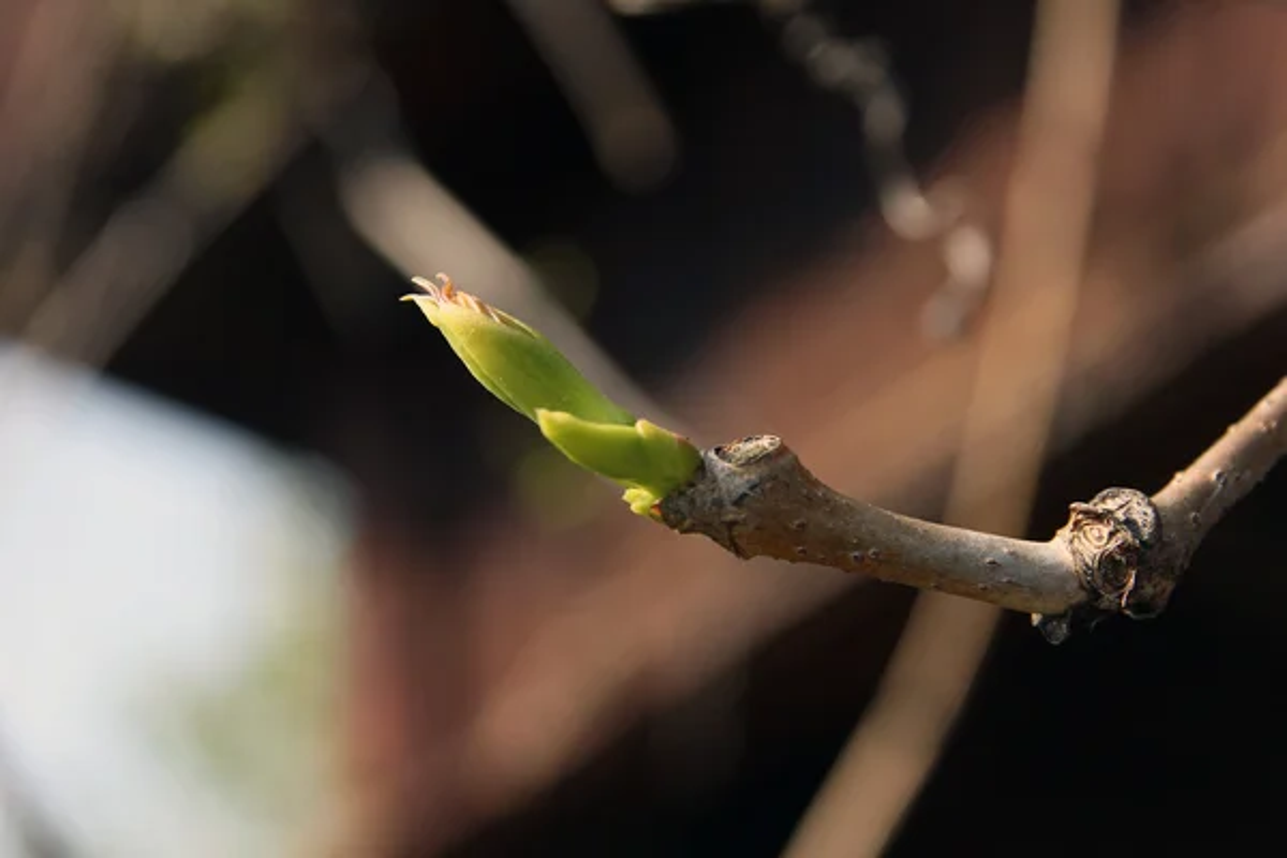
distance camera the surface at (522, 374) 12.6 cm
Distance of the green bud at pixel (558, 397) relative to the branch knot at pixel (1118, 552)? 4.0 cm
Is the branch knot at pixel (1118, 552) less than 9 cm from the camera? nope
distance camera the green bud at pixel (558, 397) 12.7 cm
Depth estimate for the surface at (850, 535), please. 12.1 cm
